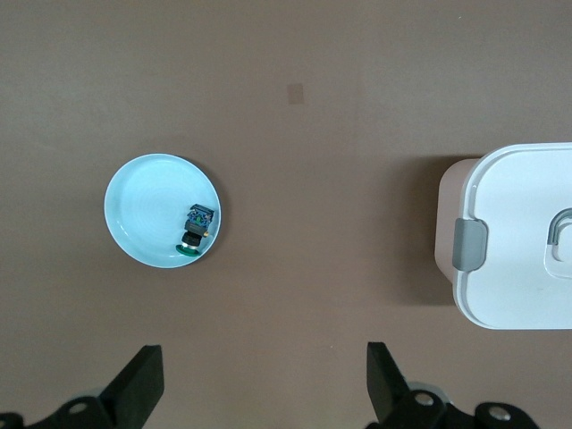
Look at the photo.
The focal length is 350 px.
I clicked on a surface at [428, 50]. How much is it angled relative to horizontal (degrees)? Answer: 0 deg
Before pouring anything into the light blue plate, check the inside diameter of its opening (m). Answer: 0.174 m
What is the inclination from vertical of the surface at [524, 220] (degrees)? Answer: 89 deg
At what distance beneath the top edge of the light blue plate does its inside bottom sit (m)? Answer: 0.014 m
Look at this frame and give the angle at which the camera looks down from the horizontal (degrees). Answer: 79 deg
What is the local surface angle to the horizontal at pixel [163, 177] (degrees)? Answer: 3 deg
